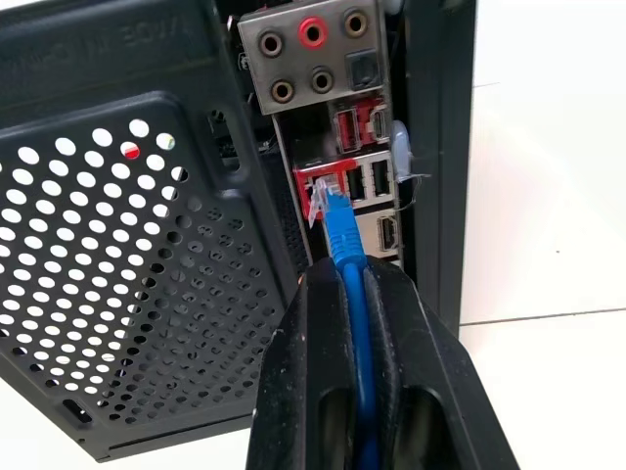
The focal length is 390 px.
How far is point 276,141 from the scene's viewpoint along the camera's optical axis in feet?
0.395

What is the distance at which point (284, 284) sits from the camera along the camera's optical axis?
5.85 inches

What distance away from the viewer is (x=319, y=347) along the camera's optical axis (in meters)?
0.061

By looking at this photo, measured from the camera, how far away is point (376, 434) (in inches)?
2.48

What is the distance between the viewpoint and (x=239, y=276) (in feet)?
0.468

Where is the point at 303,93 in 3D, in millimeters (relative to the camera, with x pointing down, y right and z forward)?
(-40, -1, 110)

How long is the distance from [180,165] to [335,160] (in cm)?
4.8

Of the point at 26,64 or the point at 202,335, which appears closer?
the point at 26,64

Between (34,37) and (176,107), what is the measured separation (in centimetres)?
3.5

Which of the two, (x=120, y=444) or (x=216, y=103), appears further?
(x=120, y=444)

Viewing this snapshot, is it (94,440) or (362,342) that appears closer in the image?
(362,342)

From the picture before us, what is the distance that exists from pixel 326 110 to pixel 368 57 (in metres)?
0.020

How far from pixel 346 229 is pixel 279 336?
4.0 centimetres

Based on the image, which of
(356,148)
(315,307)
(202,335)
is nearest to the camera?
(315,307)

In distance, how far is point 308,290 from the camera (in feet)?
0.249

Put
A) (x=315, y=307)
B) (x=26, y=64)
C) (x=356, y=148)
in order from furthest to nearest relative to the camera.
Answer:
(x=356, y=148) > (x=26, y=64) > (x=315, y=307)

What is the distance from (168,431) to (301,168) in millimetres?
155

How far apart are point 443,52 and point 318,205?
58 mm

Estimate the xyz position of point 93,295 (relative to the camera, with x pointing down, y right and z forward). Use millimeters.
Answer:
(22, -77, 137)

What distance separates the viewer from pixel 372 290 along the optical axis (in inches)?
2.95

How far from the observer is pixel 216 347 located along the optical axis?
0.540 ft

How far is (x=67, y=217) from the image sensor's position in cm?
11.9

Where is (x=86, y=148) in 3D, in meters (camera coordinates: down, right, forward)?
(-0.024, -0.062, 0.108)
